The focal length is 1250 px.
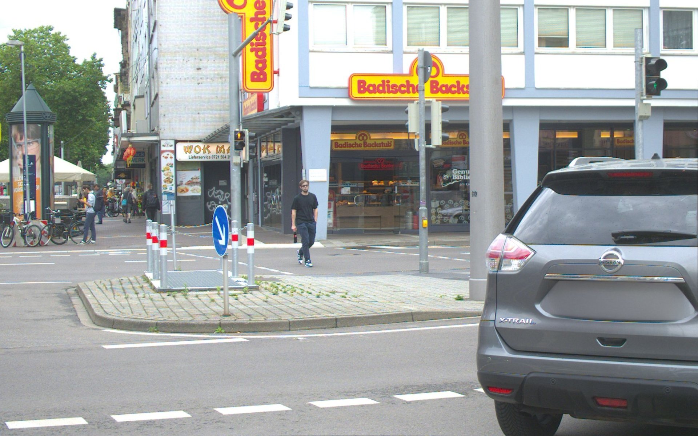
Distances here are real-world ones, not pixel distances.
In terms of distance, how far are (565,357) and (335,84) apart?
28863 mm

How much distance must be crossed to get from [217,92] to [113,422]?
40.7m

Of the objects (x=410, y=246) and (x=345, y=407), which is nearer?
(x=345, y=407)

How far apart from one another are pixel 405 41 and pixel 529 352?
2939cm

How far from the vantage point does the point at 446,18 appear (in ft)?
116

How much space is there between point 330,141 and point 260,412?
26.7m

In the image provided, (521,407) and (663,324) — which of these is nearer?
(663,324)

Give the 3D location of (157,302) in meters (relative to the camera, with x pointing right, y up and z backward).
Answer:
(-2.55, -1.18, -16.77)

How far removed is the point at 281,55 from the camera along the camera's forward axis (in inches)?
1446

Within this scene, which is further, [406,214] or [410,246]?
[406,214]

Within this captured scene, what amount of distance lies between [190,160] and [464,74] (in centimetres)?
1666

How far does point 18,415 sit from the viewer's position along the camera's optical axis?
8.49m

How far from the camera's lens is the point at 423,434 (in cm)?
775

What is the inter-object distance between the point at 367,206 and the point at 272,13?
9272 mm

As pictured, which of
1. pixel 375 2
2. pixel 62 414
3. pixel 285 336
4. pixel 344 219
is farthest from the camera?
pixel 344 219

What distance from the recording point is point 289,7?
3715 cm

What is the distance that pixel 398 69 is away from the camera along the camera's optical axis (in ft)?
115

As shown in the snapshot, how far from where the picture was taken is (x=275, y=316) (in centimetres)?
1444

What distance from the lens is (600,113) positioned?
3667cm

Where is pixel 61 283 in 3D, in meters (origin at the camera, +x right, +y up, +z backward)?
(-5.07, -1.24, -22.19)

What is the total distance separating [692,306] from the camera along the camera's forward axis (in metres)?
5.91

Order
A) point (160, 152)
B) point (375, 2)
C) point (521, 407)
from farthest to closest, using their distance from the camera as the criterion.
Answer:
point (160, 152), point (375, 2), point (521, 407)

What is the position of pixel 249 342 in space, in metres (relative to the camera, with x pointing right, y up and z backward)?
(-1.00, -1.32, -12.86)
